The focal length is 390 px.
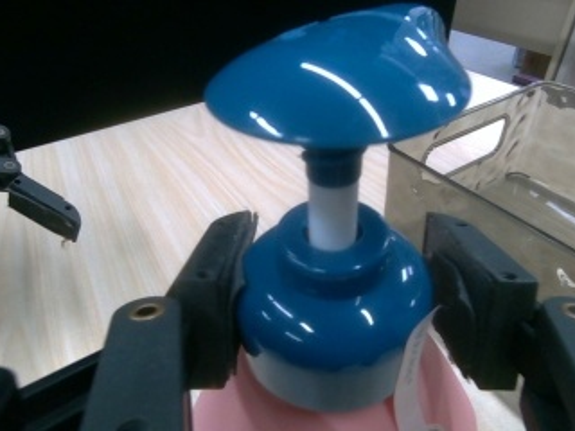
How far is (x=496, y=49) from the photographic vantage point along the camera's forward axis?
8.116 feet

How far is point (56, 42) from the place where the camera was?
0.63 meters

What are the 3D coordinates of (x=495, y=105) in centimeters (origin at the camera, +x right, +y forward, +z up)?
(13.5, 24.8, 7.2)

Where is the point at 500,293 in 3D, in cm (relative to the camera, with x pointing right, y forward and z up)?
(3.6, 6.5, -1.3)

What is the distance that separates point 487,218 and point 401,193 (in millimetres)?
53

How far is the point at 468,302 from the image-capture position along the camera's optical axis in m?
0.07

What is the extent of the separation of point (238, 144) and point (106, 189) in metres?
0.12

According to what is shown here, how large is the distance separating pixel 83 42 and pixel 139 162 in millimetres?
432

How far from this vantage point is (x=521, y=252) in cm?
16.0

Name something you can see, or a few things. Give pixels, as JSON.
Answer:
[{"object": "blue collar", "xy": [329, 297]}]

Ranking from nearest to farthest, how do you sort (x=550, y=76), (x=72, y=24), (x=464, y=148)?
(x=464, y=148)
(x=72, y=24)
(x=550, y=76)

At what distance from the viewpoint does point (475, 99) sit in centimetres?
43.5

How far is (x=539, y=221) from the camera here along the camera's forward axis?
0.27 meters

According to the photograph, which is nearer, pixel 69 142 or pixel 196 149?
pixel 196 149

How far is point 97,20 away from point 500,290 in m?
0.78

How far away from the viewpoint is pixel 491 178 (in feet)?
0.97

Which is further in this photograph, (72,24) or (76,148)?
(72,24)

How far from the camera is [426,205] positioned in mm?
200
